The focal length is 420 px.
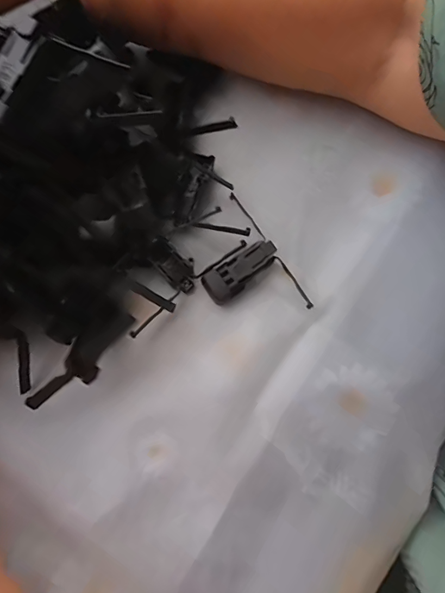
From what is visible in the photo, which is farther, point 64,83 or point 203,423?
point 203,423

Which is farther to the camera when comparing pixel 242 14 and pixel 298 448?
pixel 298 448

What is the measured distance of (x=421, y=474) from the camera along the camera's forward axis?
23.0 cm

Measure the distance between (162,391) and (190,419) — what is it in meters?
0.023

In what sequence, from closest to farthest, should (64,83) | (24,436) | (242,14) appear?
1. (64,83)
2. (242,14)
3. (24,436)

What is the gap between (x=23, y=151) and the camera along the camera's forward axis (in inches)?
7.85

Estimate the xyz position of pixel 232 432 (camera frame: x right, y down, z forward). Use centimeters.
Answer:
(0.7, 7.7, 25.1)

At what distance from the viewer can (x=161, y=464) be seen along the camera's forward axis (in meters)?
0.248

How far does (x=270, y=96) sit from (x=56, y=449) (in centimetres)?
24.6

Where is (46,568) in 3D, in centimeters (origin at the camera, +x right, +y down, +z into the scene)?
(-9.2, 14.3, 24.5)

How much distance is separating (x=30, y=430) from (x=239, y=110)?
226mm

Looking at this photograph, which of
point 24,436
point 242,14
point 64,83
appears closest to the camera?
point 64,83

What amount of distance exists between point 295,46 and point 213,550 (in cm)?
28.0

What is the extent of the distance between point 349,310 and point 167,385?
119 mm

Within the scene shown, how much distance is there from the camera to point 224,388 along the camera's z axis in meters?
0.254

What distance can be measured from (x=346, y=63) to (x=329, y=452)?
22.1cm

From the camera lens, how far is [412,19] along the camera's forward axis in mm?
197

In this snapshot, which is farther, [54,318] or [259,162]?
[259,162]

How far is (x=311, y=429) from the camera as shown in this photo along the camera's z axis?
0.244m

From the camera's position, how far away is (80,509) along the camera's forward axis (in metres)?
0.239

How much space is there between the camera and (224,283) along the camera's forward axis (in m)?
0.249

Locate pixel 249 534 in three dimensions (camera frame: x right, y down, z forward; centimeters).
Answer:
(1.6, 12.9, 24.2)

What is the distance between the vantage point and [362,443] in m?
0.236
